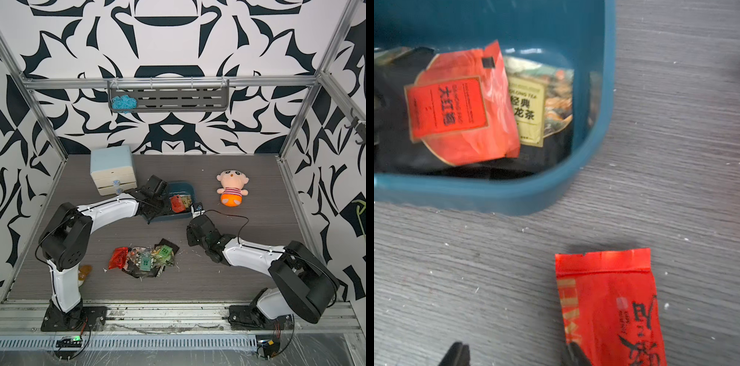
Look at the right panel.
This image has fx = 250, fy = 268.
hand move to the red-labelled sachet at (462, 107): 1.4 in left / 2.9 in up / 3.6 in forward.
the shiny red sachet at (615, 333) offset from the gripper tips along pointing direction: 1.0 in.
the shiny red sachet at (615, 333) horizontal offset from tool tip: 1.9 in right.
